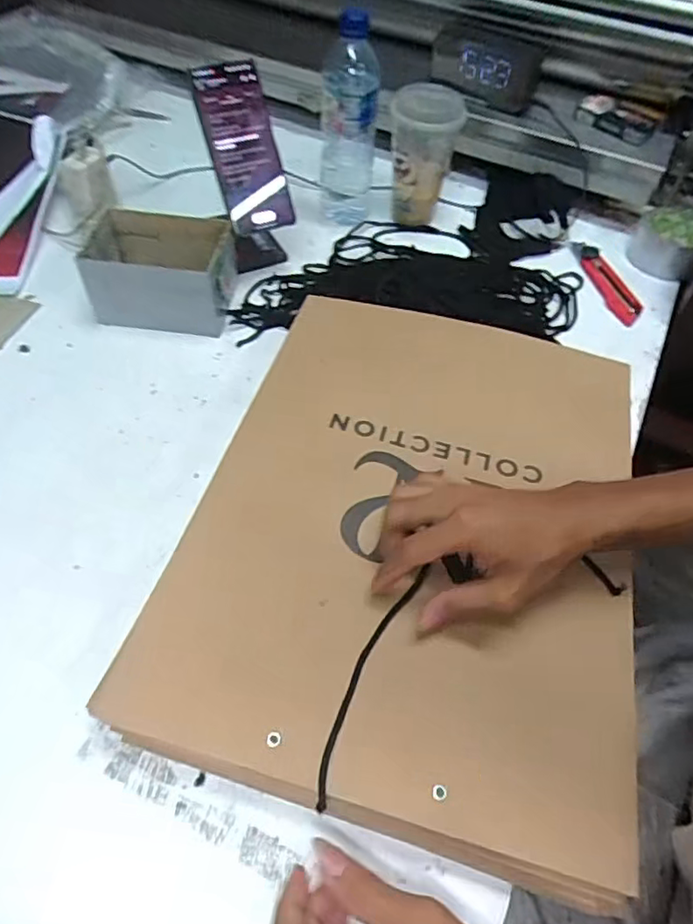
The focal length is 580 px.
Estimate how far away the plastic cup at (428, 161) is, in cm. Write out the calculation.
Endpoints: (428, 82), (428, 224)
Actual size ≈ 18.0 cm
Apparent size = 224 − 82 = 142 px
Depth = focal length × actual size / apparent size = 580 × 18.0 / 142 = 73.5 cm
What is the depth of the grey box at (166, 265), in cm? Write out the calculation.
Endpoints: (77, 270), (236, 270)
Actual size ≈ 17.3 cm
Apparent size = 236 − 77 = 159 px
Depth = focal length × actual size / apparent size = 580 × 17.3 / 159 = 63.1 cm
